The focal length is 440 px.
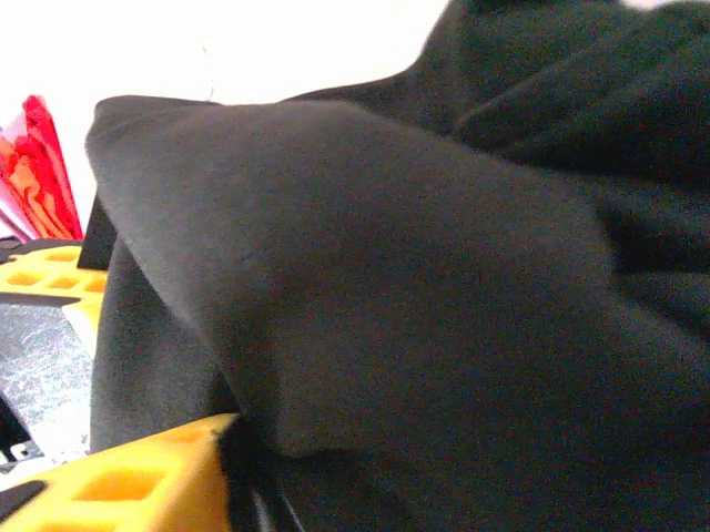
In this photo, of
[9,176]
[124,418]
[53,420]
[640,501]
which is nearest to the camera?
[640,501]

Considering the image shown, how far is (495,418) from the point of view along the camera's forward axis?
0.063 m

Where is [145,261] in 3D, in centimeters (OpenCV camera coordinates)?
(-4.2, -0.2, 8.7)

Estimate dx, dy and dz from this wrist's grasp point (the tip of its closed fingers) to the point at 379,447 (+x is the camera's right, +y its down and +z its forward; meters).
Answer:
(0.003, -0.009, -0.027)

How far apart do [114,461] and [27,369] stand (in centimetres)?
7.5

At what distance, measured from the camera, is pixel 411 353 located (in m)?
0.064

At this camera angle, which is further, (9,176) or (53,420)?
(9,176)

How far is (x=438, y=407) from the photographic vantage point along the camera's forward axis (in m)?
0.064

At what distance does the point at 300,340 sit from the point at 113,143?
64 millimetres

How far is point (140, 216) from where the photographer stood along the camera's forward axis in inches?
3.36

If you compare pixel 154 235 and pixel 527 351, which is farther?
pixel 154 235

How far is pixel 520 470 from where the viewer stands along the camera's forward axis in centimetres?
6.2

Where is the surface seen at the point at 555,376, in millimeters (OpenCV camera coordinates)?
(28, 15, 60)

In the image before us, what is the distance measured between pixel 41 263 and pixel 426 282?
135mm

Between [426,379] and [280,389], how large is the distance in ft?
0.082

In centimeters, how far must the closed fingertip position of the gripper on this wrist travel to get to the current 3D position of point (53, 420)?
9.8

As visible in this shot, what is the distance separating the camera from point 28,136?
0.445 meters

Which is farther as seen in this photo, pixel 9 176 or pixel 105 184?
pixel 9 176

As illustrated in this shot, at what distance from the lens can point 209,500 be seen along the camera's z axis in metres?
0.076

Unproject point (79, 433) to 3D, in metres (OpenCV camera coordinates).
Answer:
(-0.084, 0.050, 0.132)

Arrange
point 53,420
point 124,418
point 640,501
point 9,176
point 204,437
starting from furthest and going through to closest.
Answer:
point 9,176, point 53,420, point 124,418, point 204,437, point 640,501

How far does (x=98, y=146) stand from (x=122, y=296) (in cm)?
3.5

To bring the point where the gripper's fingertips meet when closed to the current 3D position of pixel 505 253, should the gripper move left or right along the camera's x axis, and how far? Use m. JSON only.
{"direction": "right", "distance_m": 0.021}

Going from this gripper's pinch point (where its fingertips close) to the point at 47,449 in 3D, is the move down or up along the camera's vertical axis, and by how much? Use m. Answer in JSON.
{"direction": "down", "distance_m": 0.020}

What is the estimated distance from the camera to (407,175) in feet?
0.228

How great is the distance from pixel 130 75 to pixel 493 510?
25.6cm

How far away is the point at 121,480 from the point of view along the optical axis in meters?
0.072
